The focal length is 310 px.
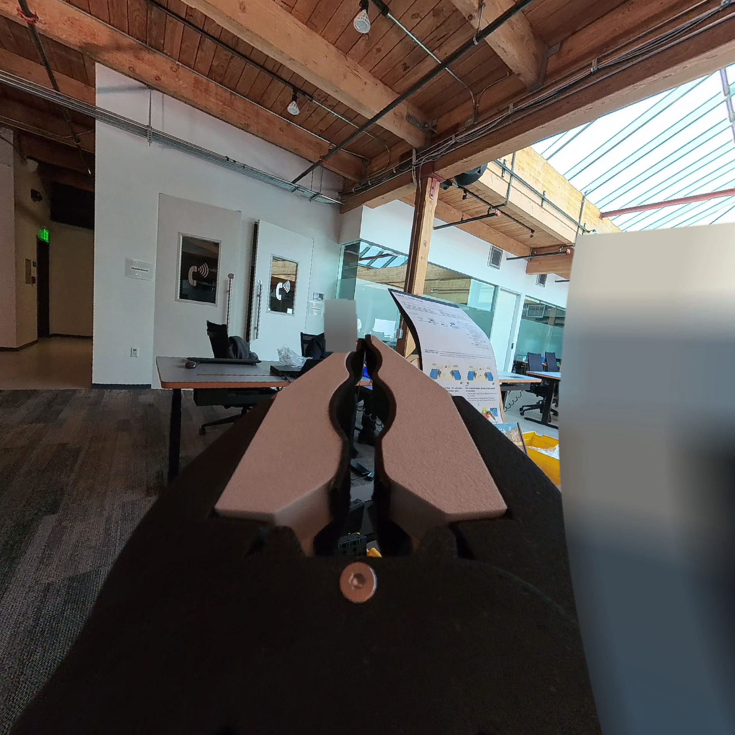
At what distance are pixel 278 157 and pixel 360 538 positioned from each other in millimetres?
5093

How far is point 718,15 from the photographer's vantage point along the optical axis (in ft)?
5.661

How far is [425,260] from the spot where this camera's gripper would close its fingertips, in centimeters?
379.8

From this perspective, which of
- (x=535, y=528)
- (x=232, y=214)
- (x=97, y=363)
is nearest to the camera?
(x=535, y=528)

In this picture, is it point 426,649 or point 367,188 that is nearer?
point 426,649

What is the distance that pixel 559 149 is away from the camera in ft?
15.874

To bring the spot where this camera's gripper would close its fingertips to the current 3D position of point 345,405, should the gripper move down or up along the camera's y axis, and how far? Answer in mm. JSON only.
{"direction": "down", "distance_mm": 27}

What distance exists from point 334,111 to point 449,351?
3938 millimetres

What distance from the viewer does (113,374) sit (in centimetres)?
366.1

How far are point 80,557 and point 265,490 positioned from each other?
1.875 metres

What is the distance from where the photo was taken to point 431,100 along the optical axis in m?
3.109

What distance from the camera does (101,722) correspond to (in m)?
0.038

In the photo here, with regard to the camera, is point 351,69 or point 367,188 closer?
point 351,69

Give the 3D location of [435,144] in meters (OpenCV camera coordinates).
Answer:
(0.729, -2.410, 3.326)

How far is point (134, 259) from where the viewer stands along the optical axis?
3581mm

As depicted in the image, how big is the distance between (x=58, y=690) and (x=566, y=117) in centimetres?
343.4

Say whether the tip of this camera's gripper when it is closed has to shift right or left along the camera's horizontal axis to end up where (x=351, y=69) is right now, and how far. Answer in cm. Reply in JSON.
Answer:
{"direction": "left", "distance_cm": 13.8}

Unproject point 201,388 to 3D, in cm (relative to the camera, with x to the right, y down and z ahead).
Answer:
(-82.4, 10.6, 153.5)

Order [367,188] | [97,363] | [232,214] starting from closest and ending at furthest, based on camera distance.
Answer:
[97,363] < [232,214] < [367,188]

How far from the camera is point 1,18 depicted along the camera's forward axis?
109.82 inches

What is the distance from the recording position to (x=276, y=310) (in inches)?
181.61

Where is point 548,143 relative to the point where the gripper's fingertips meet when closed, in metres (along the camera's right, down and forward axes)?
(2.758, -3.403, 4.548)

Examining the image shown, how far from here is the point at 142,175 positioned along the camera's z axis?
3491 millimetres

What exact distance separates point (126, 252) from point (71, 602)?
3.663 meters

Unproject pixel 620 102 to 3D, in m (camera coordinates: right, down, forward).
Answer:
(1.790, -1.874, 2.183)

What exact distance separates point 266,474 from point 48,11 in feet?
15.069
